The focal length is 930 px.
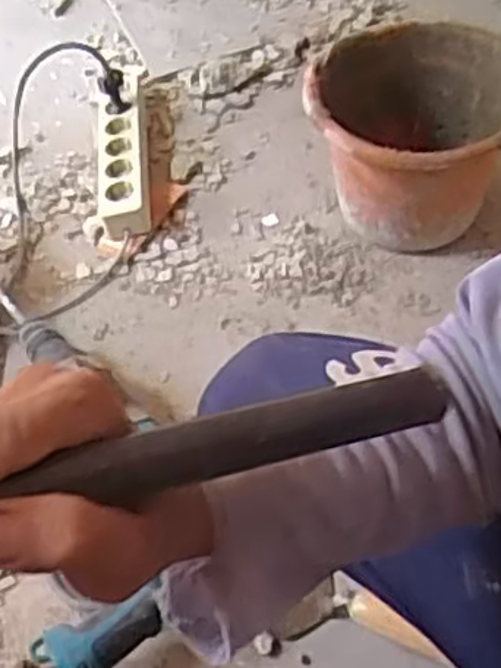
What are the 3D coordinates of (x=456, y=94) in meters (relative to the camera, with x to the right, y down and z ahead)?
(0.239, -0.278, 1.113)

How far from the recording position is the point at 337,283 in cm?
106.5

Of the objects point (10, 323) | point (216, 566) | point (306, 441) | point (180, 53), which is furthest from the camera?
point (180, 53)

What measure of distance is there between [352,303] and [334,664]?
412 mm

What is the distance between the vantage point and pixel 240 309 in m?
1.064

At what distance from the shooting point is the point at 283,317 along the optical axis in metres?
1.052

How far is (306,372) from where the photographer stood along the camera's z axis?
0.634m

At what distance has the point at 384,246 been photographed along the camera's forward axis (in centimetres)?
108.4

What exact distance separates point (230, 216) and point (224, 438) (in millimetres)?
871

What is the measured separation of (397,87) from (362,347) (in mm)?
601

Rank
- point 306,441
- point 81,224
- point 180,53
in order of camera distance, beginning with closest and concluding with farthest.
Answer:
point 306,441 → point 81,224 → point 180,53

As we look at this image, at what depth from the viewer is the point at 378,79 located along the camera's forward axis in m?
1.153

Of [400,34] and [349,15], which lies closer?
[400,34]

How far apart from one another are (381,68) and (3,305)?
0.532 m

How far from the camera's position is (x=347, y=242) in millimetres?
1105

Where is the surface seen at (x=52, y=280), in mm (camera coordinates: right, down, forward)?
(-238, -64, 1111)

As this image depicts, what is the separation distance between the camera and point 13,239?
3.790ft

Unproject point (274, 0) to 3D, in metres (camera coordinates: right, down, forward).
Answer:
(0.036, -0.505, 1.447)

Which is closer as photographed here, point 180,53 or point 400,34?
point 400,34

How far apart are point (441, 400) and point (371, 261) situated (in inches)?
29.64

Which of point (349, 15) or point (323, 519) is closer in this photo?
point (323, 519)

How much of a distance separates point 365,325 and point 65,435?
77.8 cm

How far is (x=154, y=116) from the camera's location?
129.2cm
